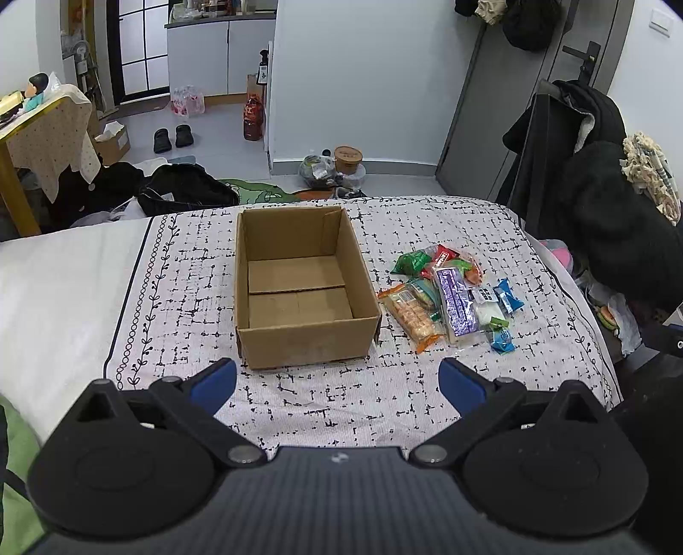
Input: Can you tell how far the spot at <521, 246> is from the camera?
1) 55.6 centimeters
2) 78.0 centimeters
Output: 1
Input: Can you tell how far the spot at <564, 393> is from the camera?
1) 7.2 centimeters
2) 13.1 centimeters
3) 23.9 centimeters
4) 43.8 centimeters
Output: 1
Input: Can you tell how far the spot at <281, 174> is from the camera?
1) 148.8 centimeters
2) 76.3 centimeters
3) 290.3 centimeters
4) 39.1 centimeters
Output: 1
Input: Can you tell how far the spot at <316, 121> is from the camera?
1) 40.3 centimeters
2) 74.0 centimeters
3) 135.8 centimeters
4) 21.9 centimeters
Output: 3
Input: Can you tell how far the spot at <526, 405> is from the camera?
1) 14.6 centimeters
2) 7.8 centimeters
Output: 2
